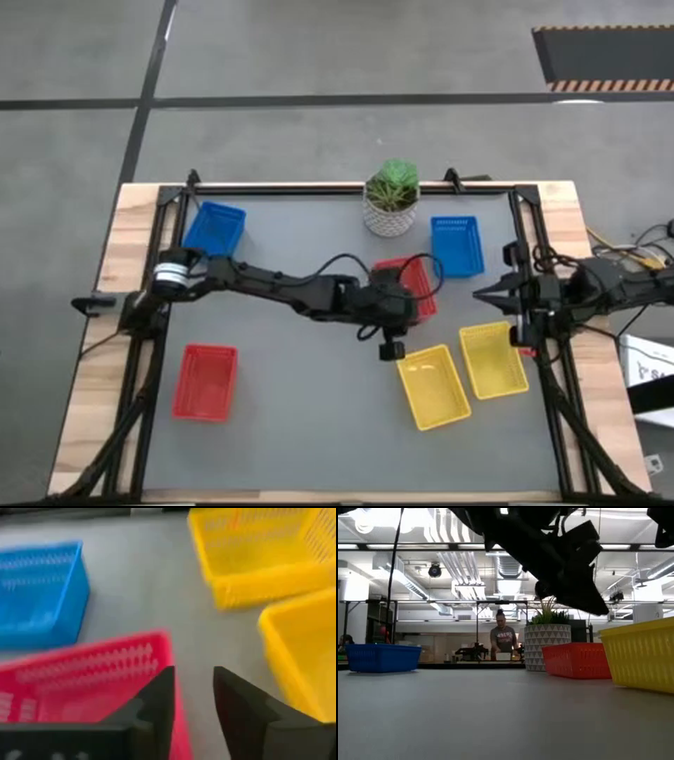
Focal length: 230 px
Tell me how far into the scene the point at <80, 613> sits, measured from the camera. Answer in metres. Number only.
0.255
Find the distance between the red basket at <81, 686> and the point at <51, 715>. Answer in metres. Number only.
0.037
How far away does the red basket at <81, 686> sit from the point where this was shot? Answer in metres. Number only.
0.225
